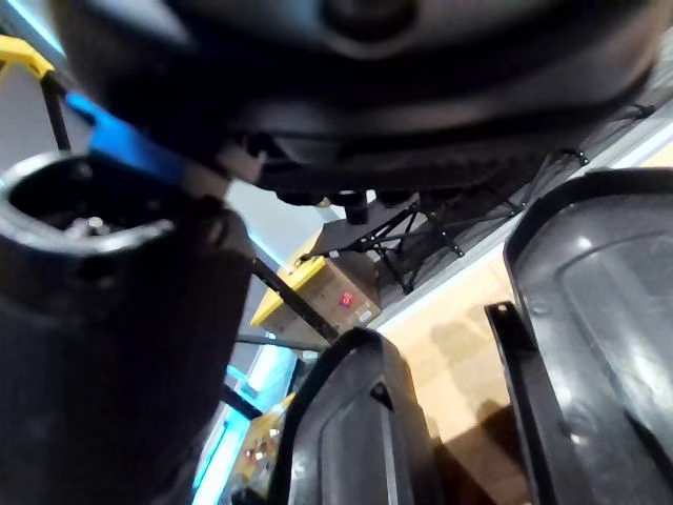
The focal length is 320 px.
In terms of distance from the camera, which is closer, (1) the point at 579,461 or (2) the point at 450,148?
(2) the point at 450,148

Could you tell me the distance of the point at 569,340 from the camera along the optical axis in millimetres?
170

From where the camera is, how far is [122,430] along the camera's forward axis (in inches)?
2.40

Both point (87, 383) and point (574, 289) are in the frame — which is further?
point (574, 289)

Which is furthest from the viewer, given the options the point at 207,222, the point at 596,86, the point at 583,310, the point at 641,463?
the point at 583,310

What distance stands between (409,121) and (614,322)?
18.5 cm

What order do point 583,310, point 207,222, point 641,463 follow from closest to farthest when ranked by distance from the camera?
point 207,222, point 641,463, point 583,310

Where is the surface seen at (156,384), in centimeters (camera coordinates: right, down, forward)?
(-3.6, 2.4, 6.2)

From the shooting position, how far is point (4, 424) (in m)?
0.055

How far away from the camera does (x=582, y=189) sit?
0.224 meters

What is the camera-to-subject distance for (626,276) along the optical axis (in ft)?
0.572

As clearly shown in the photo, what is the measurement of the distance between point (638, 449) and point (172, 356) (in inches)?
7.11

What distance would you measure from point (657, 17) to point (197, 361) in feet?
0.307

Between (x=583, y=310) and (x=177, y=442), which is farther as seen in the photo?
(x=583, y=310)

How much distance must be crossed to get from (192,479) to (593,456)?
0.514ft

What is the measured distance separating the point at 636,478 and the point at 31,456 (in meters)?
0.194

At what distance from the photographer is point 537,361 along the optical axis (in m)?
0.172

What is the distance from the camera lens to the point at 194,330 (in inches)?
2.62

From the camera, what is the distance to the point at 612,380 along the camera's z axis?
0.150 m

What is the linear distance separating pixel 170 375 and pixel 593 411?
0.578 feet

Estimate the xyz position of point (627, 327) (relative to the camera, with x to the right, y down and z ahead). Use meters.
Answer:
(0.144, 0.034, 0.161)

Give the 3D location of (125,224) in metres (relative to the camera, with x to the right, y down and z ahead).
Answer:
(-0.042, -0.007, 0.061)

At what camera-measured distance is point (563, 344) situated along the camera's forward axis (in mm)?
170
